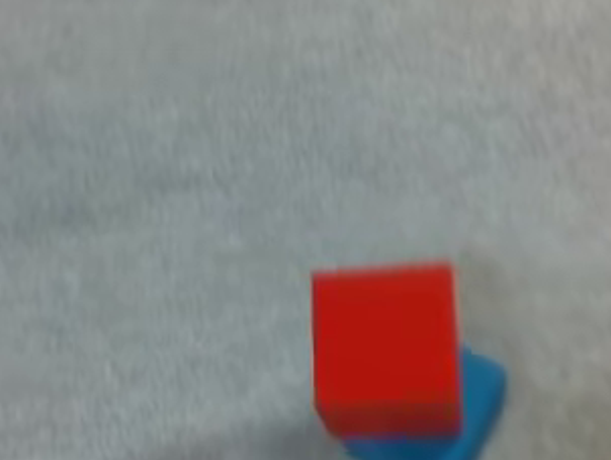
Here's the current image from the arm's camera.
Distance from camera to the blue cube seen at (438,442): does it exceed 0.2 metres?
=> yes
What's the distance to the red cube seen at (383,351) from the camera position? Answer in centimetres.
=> The red cube seen at (383,351) sits about 32.0 centimetres away.
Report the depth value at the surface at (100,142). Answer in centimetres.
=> Around 43.9 centimetres.
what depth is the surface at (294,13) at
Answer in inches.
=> Roughly 17.8 inches from the viewpoint.
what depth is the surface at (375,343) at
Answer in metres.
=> Somewhere near 0.321 metres.
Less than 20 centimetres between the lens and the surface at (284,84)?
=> no
